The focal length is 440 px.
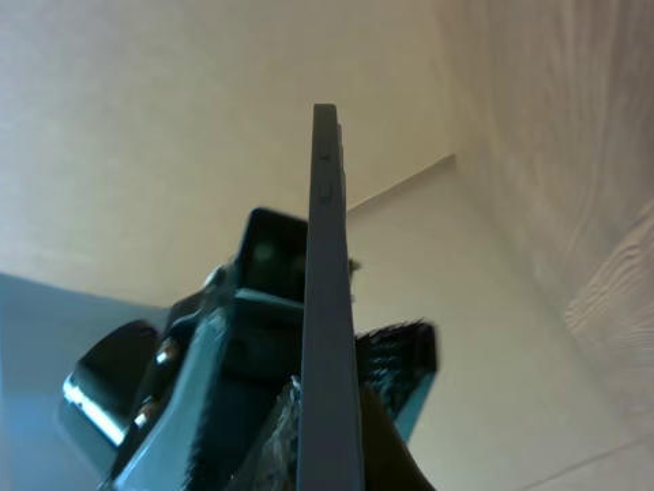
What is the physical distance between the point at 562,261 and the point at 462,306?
33.1cm

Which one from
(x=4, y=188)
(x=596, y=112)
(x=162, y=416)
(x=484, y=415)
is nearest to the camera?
(x=162, y=416)

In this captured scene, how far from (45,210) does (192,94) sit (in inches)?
11.26

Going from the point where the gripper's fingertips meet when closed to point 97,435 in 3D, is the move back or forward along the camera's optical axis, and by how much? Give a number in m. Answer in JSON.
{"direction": "forward", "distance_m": 0.134}

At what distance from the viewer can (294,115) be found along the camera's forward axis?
2.162 feet

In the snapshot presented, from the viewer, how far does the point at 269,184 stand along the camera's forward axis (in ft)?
2.585

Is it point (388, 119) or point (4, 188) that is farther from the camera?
point (388, 119)

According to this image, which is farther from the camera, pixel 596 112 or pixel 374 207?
pixel 374 207

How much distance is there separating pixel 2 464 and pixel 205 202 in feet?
3.198

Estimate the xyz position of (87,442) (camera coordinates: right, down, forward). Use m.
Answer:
(-0.126, 0.104, 0.237)

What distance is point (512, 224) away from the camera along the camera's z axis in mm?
753

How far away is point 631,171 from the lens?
299 millimetres

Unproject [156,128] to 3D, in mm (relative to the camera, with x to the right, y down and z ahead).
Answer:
(-224, -153, 588)

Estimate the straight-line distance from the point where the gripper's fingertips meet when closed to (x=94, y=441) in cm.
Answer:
19.7

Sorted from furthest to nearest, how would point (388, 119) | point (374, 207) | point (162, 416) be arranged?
point (374, 207) > point (388, 119) > point (162, 416)

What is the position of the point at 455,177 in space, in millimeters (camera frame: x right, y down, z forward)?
(300, -156, 1014)

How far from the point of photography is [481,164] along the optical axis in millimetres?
735

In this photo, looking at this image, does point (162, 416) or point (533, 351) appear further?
point (533, 351)

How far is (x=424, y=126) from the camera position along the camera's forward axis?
802mm

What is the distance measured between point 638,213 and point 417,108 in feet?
1.580

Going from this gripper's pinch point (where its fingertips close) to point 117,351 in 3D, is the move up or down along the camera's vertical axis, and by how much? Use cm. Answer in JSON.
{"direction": "down", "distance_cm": 2.2}

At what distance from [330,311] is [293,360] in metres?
0.117

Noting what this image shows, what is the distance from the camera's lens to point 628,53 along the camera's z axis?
0.775 ft

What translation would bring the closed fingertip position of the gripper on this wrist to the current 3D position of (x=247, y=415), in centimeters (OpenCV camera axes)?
(-3.5, 3.3, 8.1)

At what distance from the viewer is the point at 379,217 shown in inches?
41.43

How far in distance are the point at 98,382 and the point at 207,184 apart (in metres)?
0.528

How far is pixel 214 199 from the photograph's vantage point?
76.6cm
